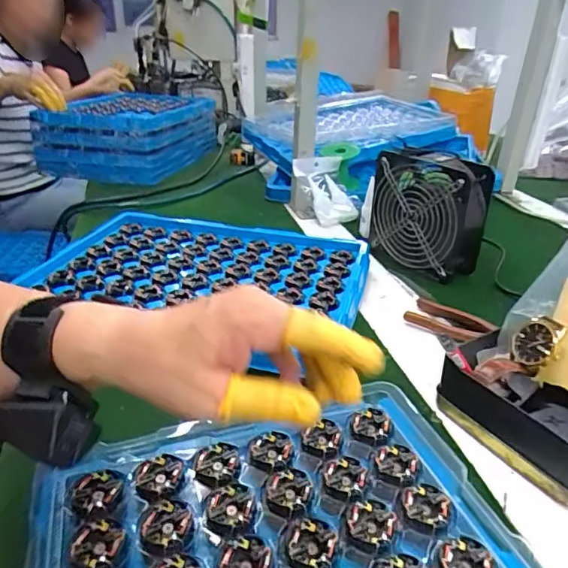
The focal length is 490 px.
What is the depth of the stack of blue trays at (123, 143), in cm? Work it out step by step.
Opposite edges: (31, 138), (217, 138)
Real span ≈ 43.6 cm
Apparent span = 217 − 31 = 186 px
Distance = focal length × real span / apparent span = 490 × 43.6 / 186 = 114.9 cm
